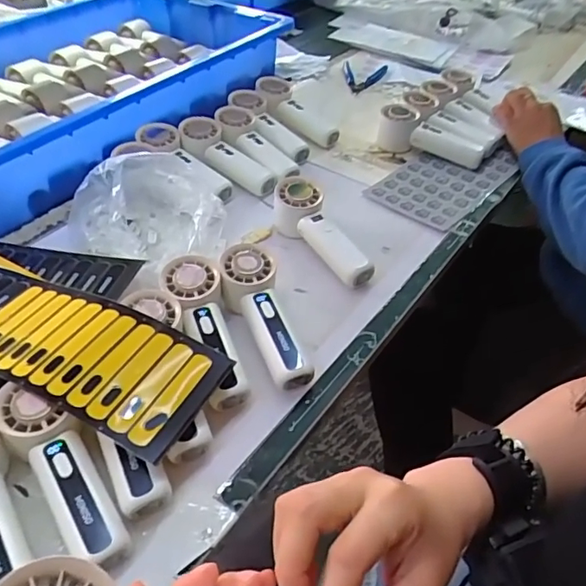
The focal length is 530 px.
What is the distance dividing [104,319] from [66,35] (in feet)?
3.001

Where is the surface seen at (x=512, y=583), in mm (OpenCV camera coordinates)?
(126, 167, 306)

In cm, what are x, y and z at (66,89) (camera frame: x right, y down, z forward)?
(-38.4, -34.5, 90.3)

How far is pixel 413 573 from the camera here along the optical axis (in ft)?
0.847

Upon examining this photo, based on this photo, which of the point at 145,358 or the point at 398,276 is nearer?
the point at 145,358

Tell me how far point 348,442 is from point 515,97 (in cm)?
85.9

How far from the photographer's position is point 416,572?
0.259 meters

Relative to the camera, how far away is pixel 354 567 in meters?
0.235

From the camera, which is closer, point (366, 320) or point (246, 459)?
point (246, 459)

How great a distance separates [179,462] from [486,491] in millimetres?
233

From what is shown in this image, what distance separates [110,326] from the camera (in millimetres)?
463

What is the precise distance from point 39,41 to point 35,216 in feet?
1.973

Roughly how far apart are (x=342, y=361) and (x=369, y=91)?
2.401 feet

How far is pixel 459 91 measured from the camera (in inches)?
38.02

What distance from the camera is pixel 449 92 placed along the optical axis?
0.953m

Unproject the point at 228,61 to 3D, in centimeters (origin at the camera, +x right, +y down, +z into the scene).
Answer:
(-10.9, -39.2, 90.5)

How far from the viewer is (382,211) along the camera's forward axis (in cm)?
71.6

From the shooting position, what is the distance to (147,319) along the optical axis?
473 millimetres

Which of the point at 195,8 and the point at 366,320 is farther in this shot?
the point at 195,8

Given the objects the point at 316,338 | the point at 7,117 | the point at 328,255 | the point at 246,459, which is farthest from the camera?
the point at 7,117

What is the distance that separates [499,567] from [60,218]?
0.611m

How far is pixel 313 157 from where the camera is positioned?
81.2 centimetres

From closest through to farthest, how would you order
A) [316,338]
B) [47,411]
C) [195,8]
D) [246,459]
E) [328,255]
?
1. [47,411]
2. [246,459]
3. [316,338]
4. [328,255]
5. [195,8]
